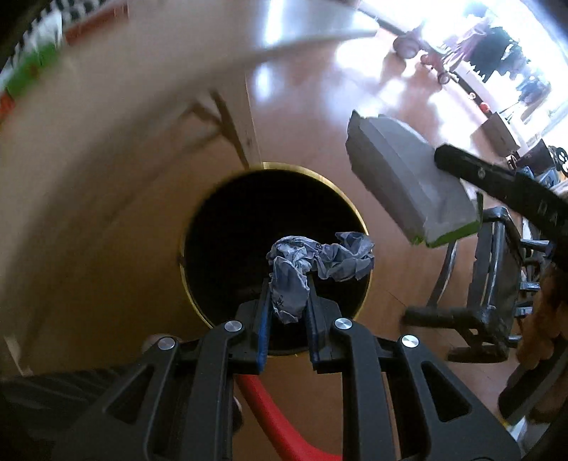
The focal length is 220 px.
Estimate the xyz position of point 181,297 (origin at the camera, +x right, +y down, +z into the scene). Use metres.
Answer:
(-0.196, 0.128, 0.371)

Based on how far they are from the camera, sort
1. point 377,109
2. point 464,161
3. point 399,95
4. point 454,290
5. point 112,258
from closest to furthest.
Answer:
point 464,161 < point 112,258 < point 454,290 < point 377,109 < point 399,95

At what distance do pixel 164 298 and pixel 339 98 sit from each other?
37.34 inches

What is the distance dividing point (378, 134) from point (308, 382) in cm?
50.8

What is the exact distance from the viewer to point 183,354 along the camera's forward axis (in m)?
0.064

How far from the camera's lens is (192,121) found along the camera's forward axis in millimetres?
326

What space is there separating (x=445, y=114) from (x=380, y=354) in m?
1.889

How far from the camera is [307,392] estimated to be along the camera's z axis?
413 millimetres

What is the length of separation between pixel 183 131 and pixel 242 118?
0.122 m

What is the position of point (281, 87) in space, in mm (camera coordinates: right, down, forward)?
(-10, -567, 731)

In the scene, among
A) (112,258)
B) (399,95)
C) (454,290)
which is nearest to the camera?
(112,258)

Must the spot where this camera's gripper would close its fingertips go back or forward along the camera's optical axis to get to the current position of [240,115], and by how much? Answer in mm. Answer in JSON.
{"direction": "forward", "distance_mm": 152}

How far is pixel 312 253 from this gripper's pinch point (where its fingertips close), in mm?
27

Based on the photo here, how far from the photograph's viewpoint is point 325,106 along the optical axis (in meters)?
0.751

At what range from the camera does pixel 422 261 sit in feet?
2.082

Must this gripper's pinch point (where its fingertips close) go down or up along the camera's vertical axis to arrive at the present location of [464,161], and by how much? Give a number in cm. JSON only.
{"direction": "up", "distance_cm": 8.0}

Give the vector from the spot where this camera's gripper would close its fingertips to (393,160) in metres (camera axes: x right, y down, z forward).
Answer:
(0.085, -0.090, 0.019)

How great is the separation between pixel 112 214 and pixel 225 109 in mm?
285

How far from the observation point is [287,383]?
409 millimetres

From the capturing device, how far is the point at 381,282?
57.7 cm

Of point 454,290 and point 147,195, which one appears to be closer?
point 147,195

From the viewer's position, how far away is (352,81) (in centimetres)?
89.0

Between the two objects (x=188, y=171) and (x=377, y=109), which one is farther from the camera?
(x=377, y=109)

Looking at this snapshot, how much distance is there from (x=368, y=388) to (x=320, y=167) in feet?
2.097

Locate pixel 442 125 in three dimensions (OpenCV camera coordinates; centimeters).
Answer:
(106.3, -71.1, 105.5)

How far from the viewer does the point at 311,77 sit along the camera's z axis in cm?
80.7
